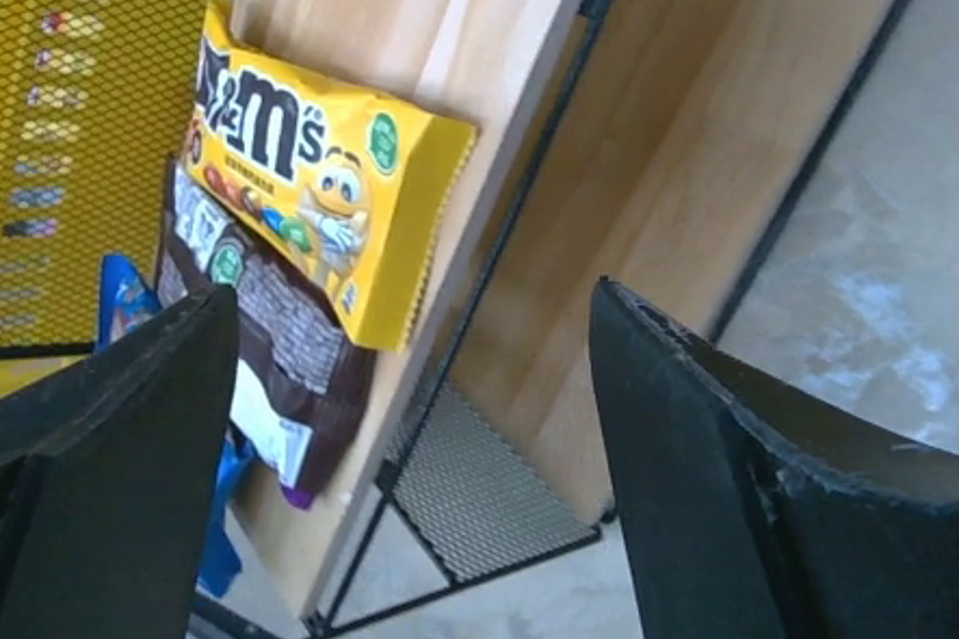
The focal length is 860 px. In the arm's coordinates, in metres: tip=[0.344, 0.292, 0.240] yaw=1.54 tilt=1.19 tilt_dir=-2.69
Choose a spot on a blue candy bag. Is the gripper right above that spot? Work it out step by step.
Blue candy bag: at (128, 304)
Going straight down, the gripper lands at: (901, 287)
Error right in the image ≈ -0.209 m
Error up in the image ≈ -0.007 m
Image right, in the arm's axes = (cos(yaw), sin(yaw)) = (cos(1.54), sin(1.54)) = (0.031, 1.000)
Image up, in the arm's axes = (-sin(yaw), cos(yaw)) = (-1.000, 0.031)
Move = error right · image right + error up · image up = -0.209 · (0.031, 1.000) + (-0.007) · (-1.000, 0.031) = (0.001, -0.209) m
Target = tip + move = (0.344, 0.292) + (0.001, -0.209) = (0.345, 0.083) m
Length of the move = √(0.001² + (-0.209)²) = 0.209 m
Lined up (within 0.02 m)? 0.209 ≥ 0.02, so no
